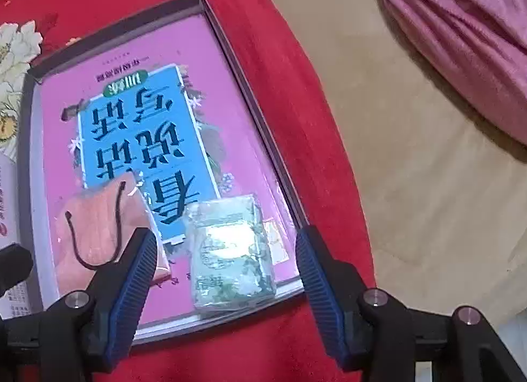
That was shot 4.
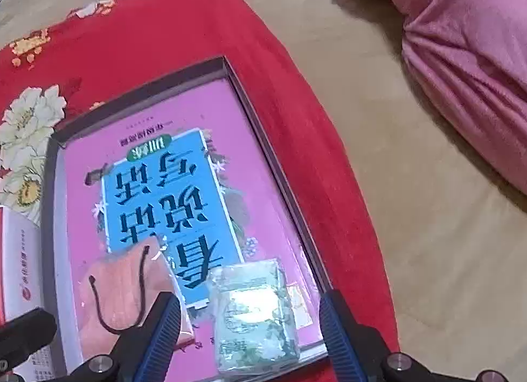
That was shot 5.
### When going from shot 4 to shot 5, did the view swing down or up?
up

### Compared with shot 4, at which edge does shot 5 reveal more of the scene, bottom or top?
top

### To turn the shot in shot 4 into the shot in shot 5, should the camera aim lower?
no

